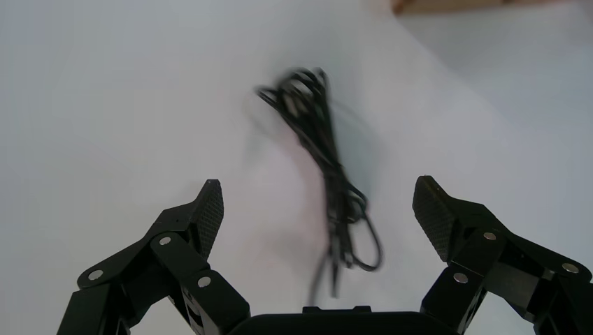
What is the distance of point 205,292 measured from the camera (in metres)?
0.077

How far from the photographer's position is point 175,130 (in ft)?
0.592

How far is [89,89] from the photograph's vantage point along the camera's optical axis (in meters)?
0.167

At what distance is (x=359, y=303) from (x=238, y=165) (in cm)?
12.7

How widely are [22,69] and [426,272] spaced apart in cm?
28.3

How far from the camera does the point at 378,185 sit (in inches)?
8.69

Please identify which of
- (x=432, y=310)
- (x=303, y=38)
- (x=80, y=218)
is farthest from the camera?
(x=303, y=38)

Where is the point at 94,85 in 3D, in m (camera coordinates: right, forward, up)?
(-0.113, 0.168, 0.048)

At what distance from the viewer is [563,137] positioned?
28.2 centimetres

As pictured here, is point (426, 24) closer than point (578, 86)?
Yes

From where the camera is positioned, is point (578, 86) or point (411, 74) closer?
point (411, 74)

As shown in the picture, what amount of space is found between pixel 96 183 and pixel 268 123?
0.343ft

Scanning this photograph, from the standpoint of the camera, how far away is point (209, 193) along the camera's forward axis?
0.430ft

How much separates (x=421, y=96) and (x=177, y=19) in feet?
0.589

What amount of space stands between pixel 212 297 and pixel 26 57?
17.2 cm

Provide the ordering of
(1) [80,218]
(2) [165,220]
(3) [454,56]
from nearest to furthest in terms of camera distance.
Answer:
(2) [165,220] < (1) [80,218] < (3) [454,56]

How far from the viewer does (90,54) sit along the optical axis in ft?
0.550

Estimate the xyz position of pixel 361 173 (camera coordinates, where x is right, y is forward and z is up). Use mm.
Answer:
(45, 217, -2)

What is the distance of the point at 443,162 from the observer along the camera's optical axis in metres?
0.239

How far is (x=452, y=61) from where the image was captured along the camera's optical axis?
0.246 m

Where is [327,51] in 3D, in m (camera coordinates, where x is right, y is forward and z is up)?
(0.020, 0.212, 0.083)

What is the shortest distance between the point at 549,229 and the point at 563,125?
0.098 meters

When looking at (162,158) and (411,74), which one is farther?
(411,74)
